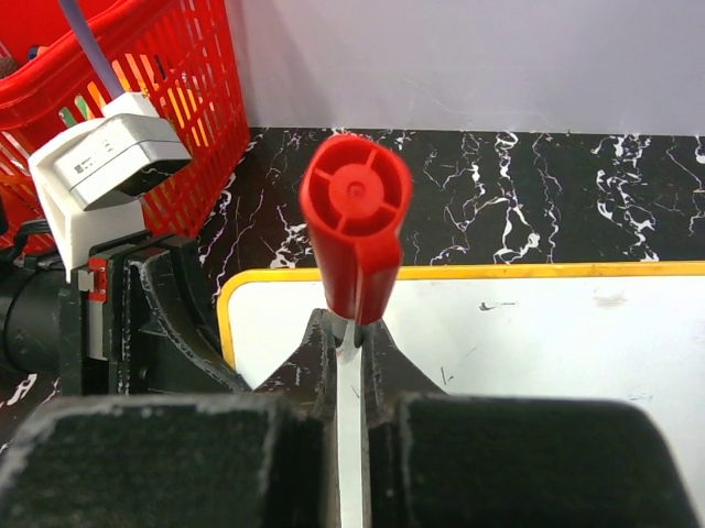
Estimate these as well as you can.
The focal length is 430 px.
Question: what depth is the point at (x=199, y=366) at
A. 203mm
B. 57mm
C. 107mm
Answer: A.

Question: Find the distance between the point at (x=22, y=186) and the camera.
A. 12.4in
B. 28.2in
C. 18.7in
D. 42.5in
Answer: A.

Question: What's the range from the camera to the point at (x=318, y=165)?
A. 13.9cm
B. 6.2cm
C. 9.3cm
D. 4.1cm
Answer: B.

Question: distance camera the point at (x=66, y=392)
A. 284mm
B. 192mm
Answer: B.

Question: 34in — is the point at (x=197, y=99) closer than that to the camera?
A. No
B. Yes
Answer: B.

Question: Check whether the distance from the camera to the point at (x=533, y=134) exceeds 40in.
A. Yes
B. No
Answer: B.

